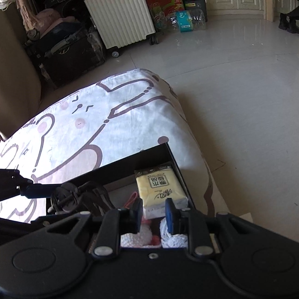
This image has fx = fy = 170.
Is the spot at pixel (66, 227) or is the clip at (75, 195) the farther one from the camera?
The clip at (75, 195).

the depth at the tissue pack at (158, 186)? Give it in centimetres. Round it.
21 centimeters from the camera.

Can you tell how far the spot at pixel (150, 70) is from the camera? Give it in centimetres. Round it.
Close to 81 centimeters.

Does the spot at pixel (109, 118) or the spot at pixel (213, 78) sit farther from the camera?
My answer is the spot at pixel (213, 78).

